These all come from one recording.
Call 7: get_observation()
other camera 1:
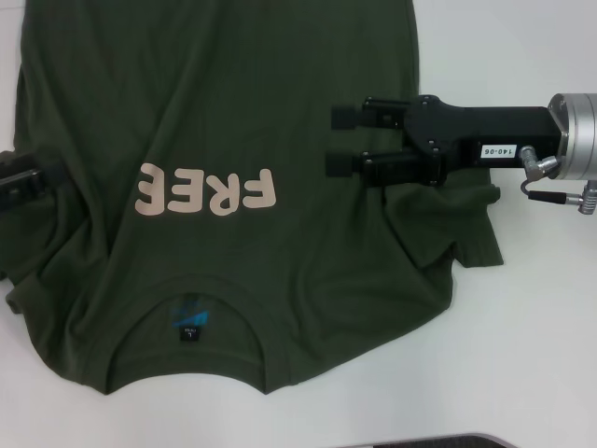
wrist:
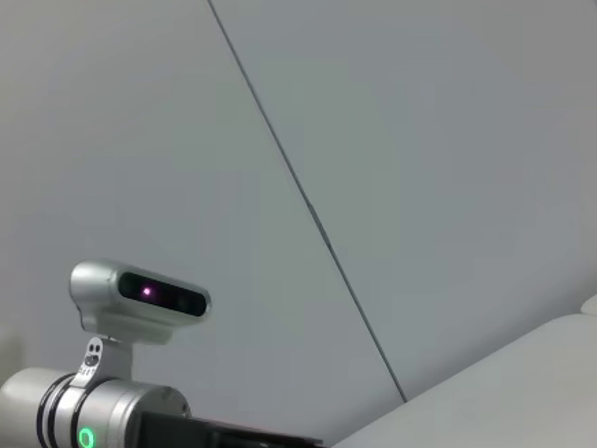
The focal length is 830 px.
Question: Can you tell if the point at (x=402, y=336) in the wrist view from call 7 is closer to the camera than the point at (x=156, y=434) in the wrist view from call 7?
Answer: No.

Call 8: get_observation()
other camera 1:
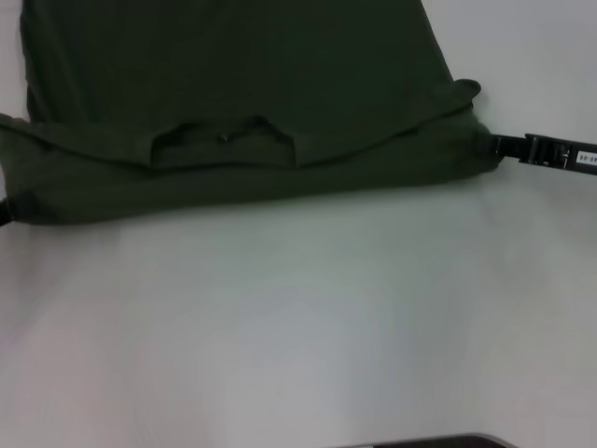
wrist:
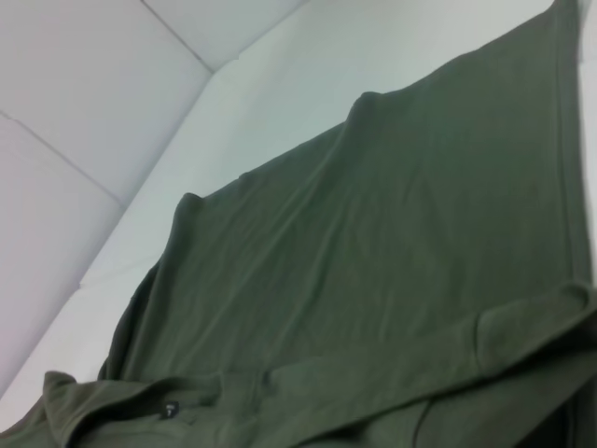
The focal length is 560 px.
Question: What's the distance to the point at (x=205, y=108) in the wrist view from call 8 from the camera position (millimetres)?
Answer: The camera is 1110mm from the point at (x=205, y=108) in the wrist view from call 8.

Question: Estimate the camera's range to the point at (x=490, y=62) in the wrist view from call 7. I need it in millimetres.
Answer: The depth is 909mm.

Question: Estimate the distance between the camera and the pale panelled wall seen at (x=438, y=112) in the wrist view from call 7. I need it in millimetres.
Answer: The pale panelled wall seen at (x=438, y=112) in the wrist view from call 7 sits about 898mm away.

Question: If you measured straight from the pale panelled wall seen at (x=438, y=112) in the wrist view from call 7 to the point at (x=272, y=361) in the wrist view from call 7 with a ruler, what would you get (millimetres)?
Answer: Somewhere around 317mm.

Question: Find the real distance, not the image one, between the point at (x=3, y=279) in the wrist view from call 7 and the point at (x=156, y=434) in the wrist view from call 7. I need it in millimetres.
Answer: Roughly 374mm.

